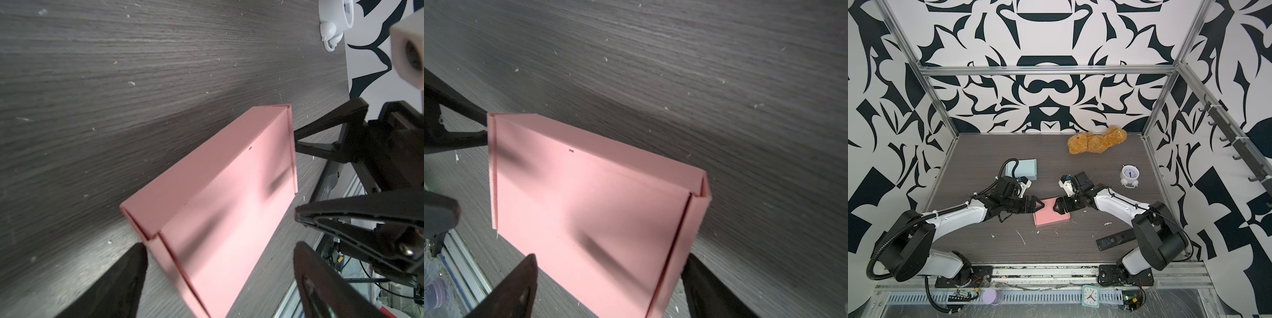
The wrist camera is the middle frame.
Prompt: The distance from the gripper fingertips to the box at [587, 206] is what?
Response: 1.2 inches.

